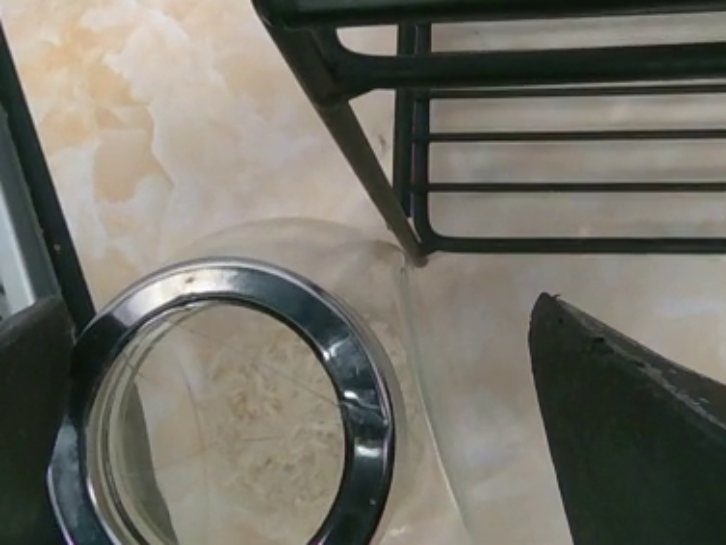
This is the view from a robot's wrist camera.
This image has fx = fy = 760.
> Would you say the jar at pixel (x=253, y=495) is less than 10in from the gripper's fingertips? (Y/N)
Y
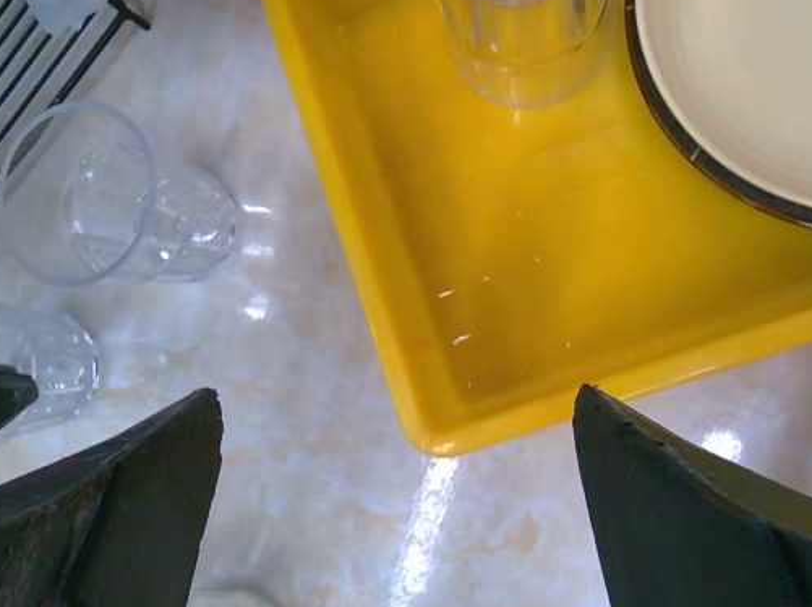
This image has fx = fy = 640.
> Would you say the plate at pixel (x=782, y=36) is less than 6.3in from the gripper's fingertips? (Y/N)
N
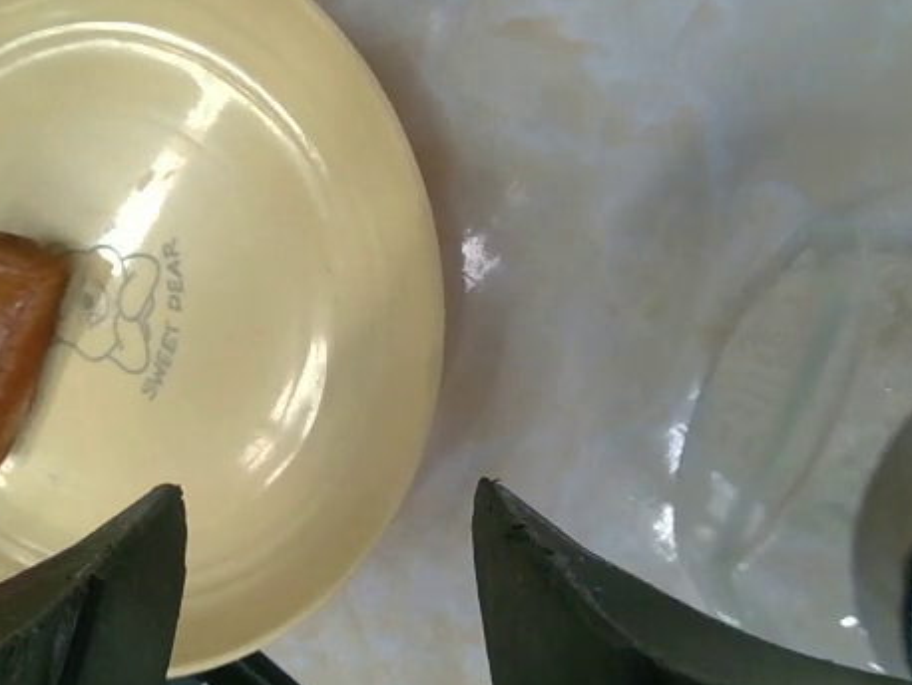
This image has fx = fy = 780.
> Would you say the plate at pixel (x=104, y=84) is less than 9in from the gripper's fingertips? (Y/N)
Y
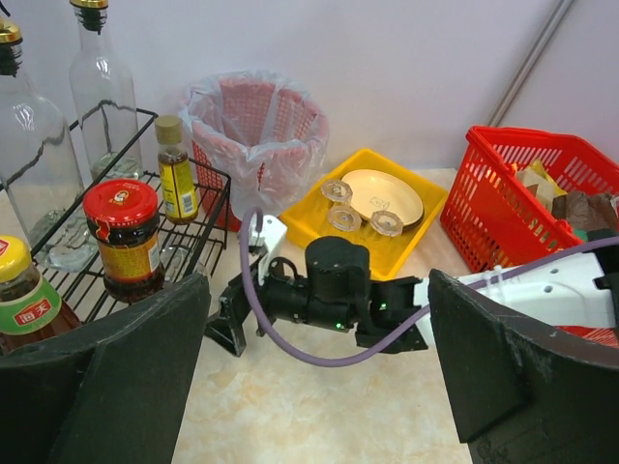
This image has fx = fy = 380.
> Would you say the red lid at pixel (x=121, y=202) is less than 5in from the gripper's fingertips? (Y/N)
N
